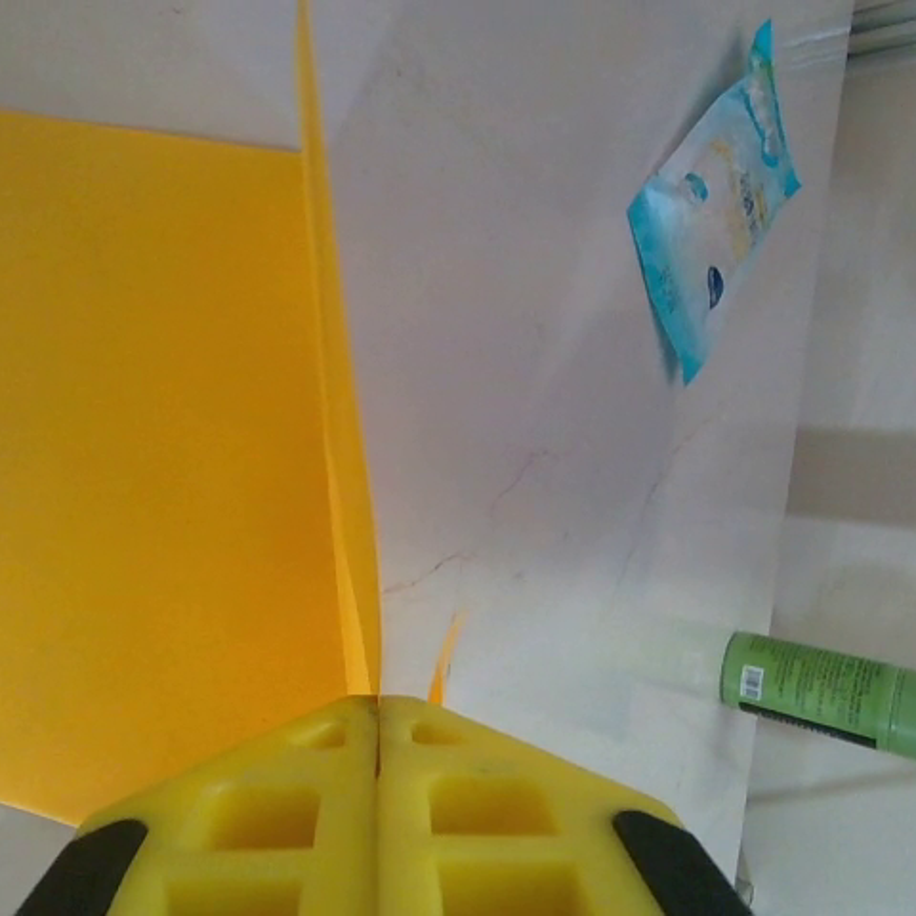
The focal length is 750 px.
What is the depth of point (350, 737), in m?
0.080
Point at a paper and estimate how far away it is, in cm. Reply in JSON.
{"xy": [92, 319], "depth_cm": 12.9}
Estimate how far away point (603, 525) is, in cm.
30.6
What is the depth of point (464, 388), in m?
0.218
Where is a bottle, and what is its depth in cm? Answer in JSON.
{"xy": [873, 705], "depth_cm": 41.7}
